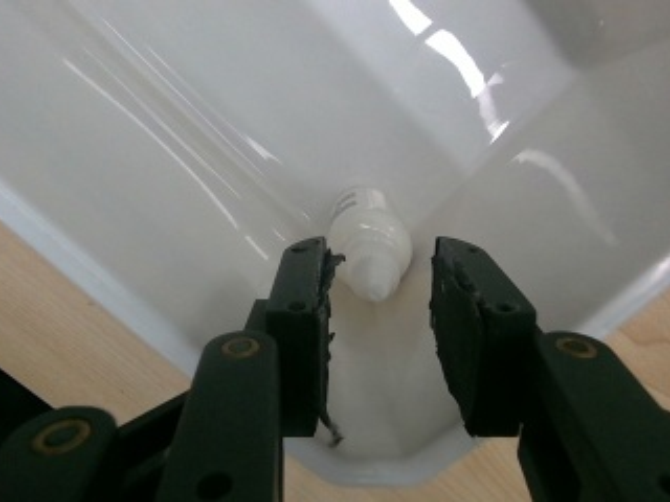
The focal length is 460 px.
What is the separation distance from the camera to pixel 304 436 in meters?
0.08

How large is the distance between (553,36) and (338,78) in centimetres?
9.3

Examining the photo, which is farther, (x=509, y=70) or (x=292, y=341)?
(x=509, y=70)

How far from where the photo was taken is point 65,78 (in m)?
0.19

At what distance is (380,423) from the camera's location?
111 mm

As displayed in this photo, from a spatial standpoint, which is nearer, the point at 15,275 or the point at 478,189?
the point at 478,189

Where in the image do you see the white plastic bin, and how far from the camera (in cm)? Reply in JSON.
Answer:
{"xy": [162, 157], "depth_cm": 20.1}

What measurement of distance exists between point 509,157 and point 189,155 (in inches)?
5.50

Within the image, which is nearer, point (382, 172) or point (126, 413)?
point (382, 172)

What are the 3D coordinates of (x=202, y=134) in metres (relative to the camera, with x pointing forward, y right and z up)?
(0.204, -0.059, 0.052)

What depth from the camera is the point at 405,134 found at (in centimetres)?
20.2

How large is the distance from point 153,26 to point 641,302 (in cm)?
20.2

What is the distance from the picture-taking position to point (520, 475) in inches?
9.80

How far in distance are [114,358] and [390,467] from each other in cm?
18.9

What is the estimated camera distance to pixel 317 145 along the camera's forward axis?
0.670 ft

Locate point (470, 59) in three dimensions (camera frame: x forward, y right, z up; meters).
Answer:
(0.193, 0.058, 0.082)

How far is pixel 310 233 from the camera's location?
215 mm

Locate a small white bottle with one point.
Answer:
(369, 235)

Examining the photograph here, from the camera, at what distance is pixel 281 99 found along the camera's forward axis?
7.84 inches
